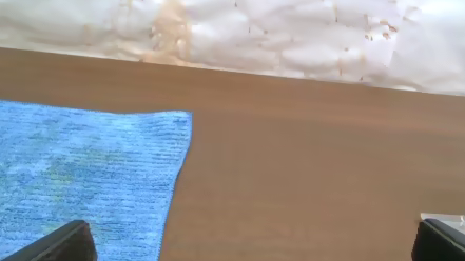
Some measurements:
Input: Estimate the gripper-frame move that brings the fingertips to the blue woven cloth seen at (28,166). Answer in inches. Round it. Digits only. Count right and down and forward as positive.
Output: (-9, 5, 8)
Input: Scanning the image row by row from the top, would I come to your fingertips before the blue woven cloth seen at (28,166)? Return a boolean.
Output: False
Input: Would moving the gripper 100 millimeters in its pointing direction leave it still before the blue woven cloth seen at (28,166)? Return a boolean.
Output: True
